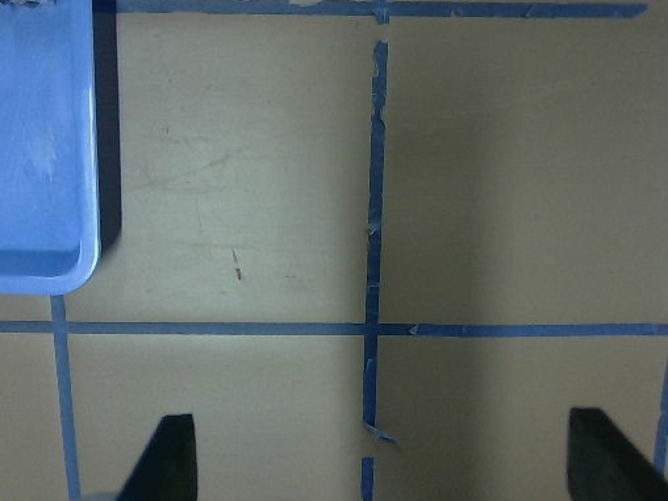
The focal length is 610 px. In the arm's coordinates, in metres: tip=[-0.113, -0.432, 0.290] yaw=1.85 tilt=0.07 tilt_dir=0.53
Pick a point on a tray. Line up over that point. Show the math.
Tray: pixel (23, 179)
Where the gripper would land: (342, 212)
Gap right in the image: about -0.232 m
Gap up in the image: about 0.030 m
Image right, in the arm's axes = (cos(yaw), sin(yaw)) = (cos(1.85), sin(1.85)) = (-0.276, 0.961)
Image up, in the arm's axes = (-sin(yaw), cos(yaw)) = (-0.961, -0.276)
Move = gap right * image right + gap up * image up = -0.232 * (-0.276, 0.961) + 0.030 * (-0.961, -0.276) = (0.035, -0.231) m
Target = tip + move = (-0.113, -0.432) + (0.035, -0.231) = (-0.078, -0.663) m
Length of the move = sqrt(0.035^2 + (-0.231)^2) = 0.234 m
Already lined up (within 0.02 m)? 0.234 >= 0.02, so no
